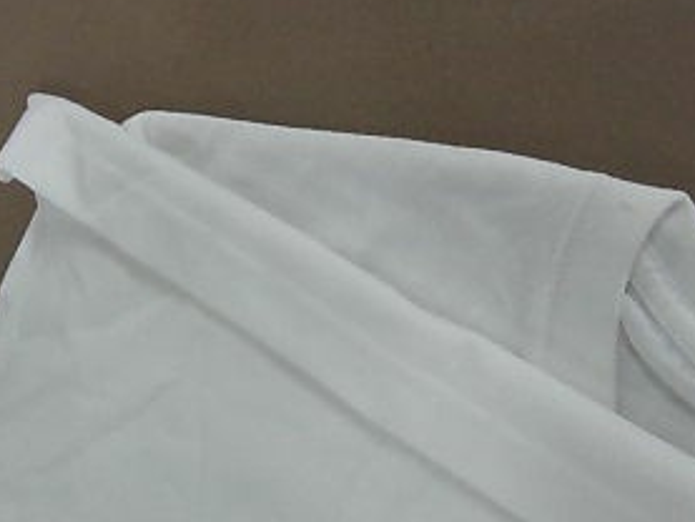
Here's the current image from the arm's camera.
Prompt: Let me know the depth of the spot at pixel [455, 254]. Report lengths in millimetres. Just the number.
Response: 360

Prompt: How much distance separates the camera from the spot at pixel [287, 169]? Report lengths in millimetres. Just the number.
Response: 375

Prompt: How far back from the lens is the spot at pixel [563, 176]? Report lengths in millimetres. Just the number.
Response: 349

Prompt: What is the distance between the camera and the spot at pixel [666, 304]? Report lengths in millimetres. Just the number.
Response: 342

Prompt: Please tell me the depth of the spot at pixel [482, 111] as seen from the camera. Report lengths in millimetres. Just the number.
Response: 360

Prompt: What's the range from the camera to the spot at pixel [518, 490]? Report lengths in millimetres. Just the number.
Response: 352

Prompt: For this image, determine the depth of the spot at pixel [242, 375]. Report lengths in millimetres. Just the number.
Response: 379

